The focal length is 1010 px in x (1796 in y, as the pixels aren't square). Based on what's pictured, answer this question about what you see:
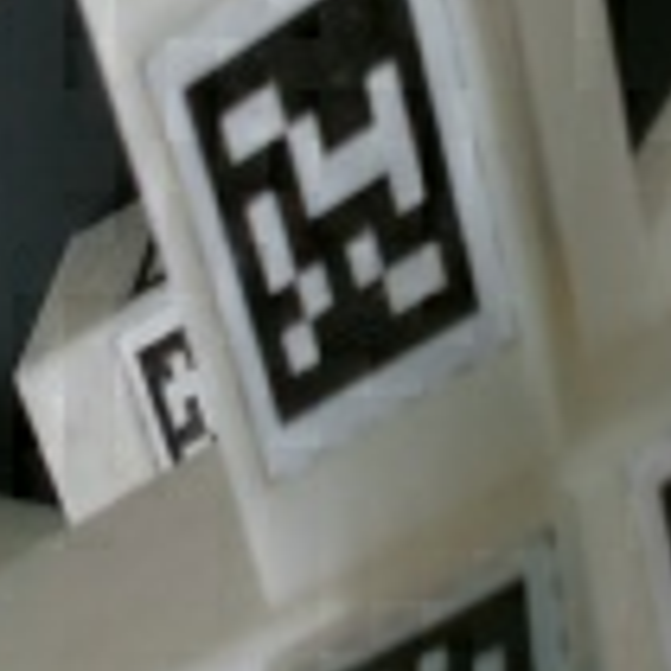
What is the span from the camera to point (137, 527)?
0.12m

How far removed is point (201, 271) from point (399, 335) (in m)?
0.02

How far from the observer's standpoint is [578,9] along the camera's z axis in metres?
0.09

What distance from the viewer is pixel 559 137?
95 mm

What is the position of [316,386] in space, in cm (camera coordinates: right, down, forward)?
(-0.2, 0.3, 9.5)

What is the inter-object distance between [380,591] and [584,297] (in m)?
0.03

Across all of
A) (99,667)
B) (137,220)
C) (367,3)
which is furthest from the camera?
(137,220)

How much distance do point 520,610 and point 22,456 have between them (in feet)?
0.51

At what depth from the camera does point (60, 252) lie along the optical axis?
0.21m

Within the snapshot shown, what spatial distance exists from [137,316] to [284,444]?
0.09m

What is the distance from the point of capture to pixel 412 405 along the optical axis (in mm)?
95

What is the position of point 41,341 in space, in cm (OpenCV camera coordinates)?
(-5.1, 0.1, 18.4)

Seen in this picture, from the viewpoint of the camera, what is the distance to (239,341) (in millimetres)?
95

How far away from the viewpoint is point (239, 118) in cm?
8.9

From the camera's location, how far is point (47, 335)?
0.603 feet

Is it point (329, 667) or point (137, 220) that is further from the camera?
point (137, 220)

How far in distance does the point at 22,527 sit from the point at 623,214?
0.15 meters

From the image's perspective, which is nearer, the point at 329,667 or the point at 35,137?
the point at 329,667

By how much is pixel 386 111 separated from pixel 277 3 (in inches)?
0.41

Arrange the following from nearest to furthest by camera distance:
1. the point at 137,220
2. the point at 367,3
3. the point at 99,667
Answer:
the point at 367,3
the point at 99,667
the point at 137,220

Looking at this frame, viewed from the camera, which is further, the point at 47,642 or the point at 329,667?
the point at 47,642

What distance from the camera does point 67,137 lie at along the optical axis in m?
0.20

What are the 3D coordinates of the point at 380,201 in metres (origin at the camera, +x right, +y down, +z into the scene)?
(0.004, -0.007, 0.090)
